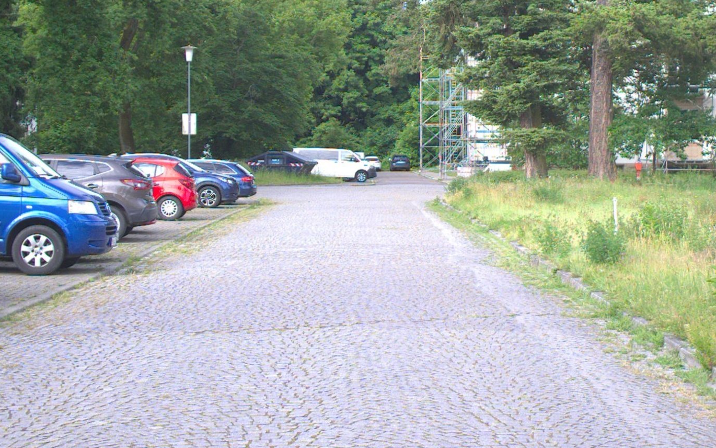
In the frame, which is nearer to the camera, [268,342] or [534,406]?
[534,406]

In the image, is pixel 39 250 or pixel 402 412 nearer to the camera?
pixel 402 412

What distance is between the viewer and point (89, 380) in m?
12.4

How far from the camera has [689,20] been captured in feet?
192

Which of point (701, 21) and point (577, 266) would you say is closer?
point (577, 266)

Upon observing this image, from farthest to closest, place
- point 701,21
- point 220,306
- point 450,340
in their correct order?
point 701,21 → point 220,306 → point 450,340

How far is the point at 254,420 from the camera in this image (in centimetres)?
1033

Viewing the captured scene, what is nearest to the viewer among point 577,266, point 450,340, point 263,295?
point 450,340

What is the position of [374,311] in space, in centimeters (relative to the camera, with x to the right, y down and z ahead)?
(16, 84, 1737)

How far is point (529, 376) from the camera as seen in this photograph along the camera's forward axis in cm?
1261

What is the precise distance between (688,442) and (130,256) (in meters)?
19.2

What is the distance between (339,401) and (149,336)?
4647mm

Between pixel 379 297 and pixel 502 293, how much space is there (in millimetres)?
1833

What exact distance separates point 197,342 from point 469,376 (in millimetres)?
3254

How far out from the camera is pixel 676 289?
59.2 feet

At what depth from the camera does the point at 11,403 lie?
37.2 feet

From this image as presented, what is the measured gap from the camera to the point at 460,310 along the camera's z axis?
17937 mm

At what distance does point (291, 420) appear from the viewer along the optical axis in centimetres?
1025

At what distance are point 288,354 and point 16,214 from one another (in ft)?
36.0

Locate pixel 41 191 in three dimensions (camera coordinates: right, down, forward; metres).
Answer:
(-4.22, -0.44, 23.93)

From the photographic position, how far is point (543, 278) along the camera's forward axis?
2360 centimetres

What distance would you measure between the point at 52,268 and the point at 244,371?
1181 cm

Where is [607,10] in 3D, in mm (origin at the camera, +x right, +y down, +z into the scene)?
(8383, -7120, 59849)
